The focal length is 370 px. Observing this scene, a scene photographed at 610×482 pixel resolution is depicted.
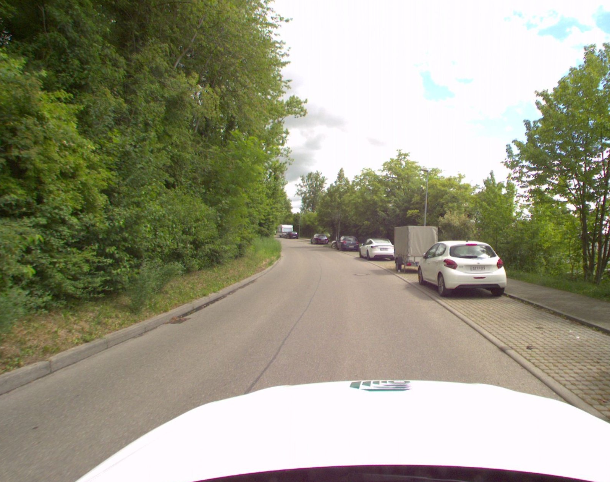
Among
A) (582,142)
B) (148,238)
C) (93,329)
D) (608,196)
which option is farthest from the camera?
(608,196)

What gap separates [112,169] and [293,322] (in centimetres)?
433

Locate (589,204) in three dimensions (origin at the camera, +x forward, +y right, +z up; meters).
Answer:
(10.98, 9.66, 1.21)

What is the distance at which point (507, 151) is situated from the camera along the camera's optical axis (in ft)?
41.6

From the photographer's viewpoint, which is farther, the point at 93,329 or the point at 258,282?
the point at 258,282

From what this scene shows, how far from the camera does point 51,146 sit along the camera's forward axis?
19.9ft

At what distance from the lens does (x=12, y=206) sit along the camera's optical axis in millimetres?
5826

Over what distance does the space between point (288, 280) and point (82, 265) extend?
337 inches

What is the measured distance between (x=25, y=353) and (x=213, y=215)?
767cm

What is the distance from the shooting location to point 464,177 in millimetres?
27433

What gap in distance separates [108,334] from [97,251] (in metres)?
1.50

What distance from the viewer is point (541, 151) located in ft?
32.0

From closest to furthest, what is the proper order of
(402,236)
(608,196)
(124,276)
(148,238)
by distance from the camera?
(124,276) < (148,238) < (608,196) < (402,236)

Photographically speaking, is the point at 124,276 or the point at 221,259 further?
the point at 221,259

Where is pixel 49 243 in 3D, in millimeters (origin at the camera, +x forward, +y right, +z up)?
(5935, -3424, -31)

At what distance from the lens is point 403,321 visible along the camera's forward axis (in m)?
6.91

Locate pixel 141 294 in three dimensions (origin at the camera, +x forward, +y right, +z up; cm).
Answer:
(802, -307, -103)

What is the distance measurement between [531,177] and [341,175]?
114 ft

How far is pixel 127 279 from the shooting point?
299 inches

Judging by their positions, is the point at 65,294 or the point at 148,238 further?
the point at 148,238

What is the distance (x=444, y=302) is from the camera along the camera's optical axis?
27.0ft

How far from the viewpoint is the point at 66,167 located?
21.2ft

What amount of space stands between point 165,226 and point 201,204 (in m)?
2.24
